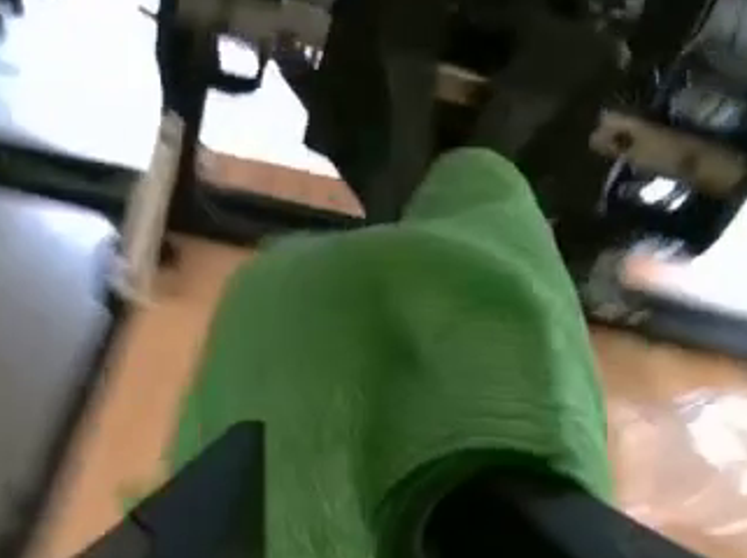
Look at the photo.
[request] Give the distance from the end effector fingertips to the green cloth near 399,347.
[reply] 21 millimetres
